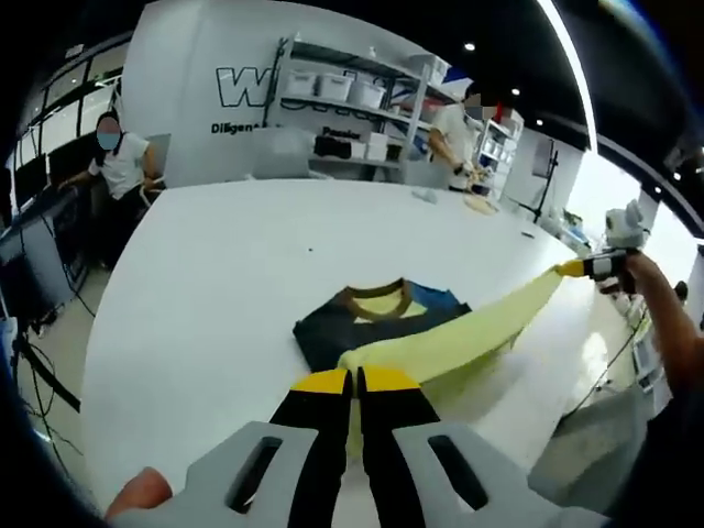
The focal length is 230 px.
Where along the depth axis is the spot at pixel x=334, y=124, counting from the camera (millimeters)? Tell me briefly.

In camera coordinates, the spot at pixel x=334, y=124 has a depth of 2416mm.

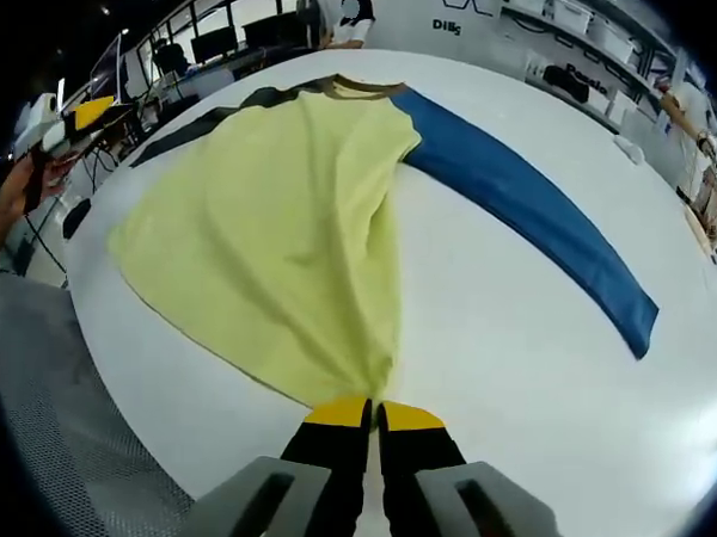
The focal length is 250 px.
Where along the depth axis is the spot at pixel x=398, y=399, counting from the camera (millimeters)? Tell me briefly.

In camera coordinates, the spot at pixel x=398, y=399 has a depth of 113mm.

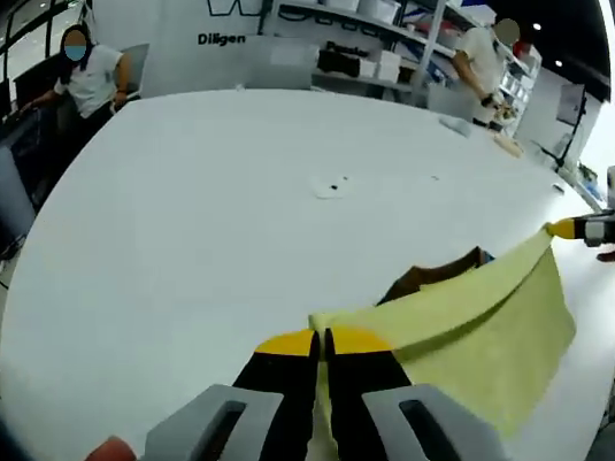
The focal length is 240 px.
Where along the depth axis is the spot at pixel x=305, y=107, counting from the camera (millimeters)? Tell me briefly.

In camera coordinates, the spot at pixel x=305, y=107 has a depth of 602mm.

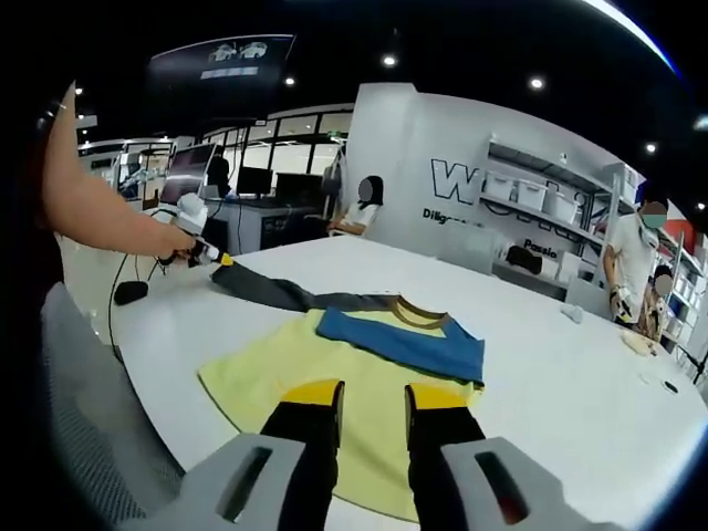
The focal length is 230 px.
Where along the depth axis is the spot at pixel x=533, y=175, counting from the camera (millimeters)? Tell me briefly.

In camera coordinates, the spot at pixel x=533, y=175 has a depth of 1989mm.

